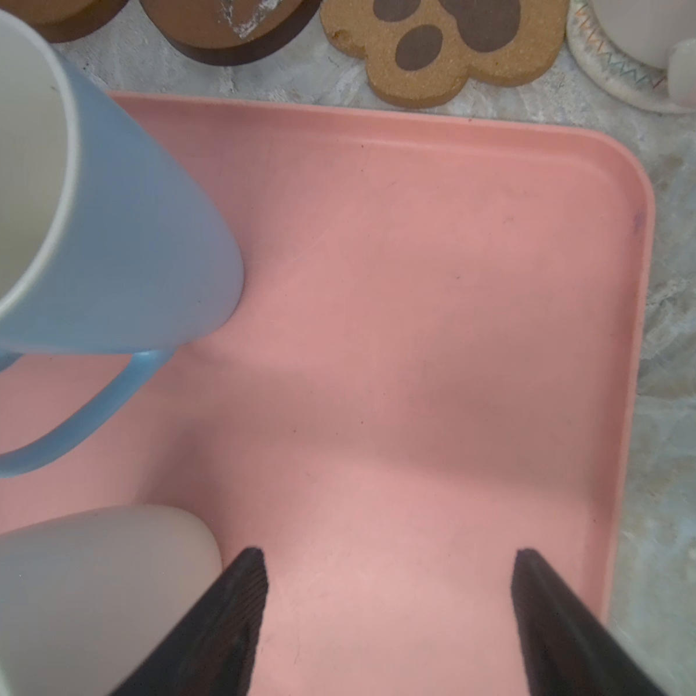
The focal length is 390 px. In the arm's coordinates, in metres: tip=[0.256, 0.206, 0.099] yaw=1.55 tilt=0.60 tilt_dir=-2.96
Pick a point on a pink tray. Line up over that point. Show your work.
Pink tray: pixel (392, 428)
Going straight down, the gripper lands at: (420, 490)
Gap right in the image ~ -0.014 m
Gap up in the image ~ 0.026 m
Image right, in the arm's axes = (cos(yaw), sin(yaw)) = (cos(1.55), sin(1.55)) = (0.021, 1.000)
Image up, in the arm's axes = (-sin(yaw), cos(yaw)) = (-1.000, 0.021)
Move = gap right * image right + gap up * image up = -0.014 * (0.021, 1.000) + 0.026 * (-1.000, 0.021) = (-0.026, -0.013) m
Target = tip + move = (0.256, 0.206) + (-0.026, -0.013) = (0.230, 0.193) m
Distance to move = sqrt((-0.026)**2 + (-0.013)**2) = 0.029 m
Lined up to begin with (within 0.02 m)? 0.029 >= 0.02, so no
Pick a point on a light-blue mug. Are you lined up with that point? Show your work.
Light-blue mug: pixel (126, 267)
Going straight down, the gripper lands at: (420, 490)
Gap right in the image ~ -0.082 m
Gap up in the image ~ 0.074 m
Image right, in the arm's axes = (cos(yaw), sin(yaw)) = (cos(1.55), sin(1.55)) = (0.021, 1.000)
Image up, in the arm's axes = (-sin(yaw), cos(yaw)) = (-1.000, 0.021)
Move = gap right * image right + gap up * image up = -0.082 * (0.021, 1.000) + 0.074 * (-1.000, 0.021) = (-0.076, -0.080) m
Target = tip + move = (0.256, 0.206) + (-0.076, -0.080) = (0.180, 0.126) m
Distance to move = sqrt((-0.076)**2 + (-0.080)**2) = 0.110 m
Lined up (within 0.02 m)? 0.110 >= 0.02, so no
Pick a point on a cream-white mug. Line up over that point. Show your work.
Cream-white mug: pixel (691, 37)
Going straight down, the gripper lands at: (420, 490)
Gap right in the image ~ 0.108 m
Gap up in the image ~ 0.170 m
Image right, in the arm's axes = (cos(yaw), sin(yaw)) = (cos(1.55), sin(1.55)) = (0.021, 1.000)
Image up, in the arm's axes = (-sin(yaw), cos(yaw)) = (-1.000, 0.021)
Move = gap right * image right + gap up * image up = 0.108 * (0.021, 1.000) + 0.170 * (-1.000, 0.021) = (-0.168, 0.112) m
Target = tip + move = (0.256, 0.206) + (-0.168, 0.112) = (0.088, 0.318) m
Distance to move = sqrt((-0.168)**2 + 0.112**2) = 0.202 m
Lined up to begin with (within 0.02 m)? 0.202 >= 0.02, so no
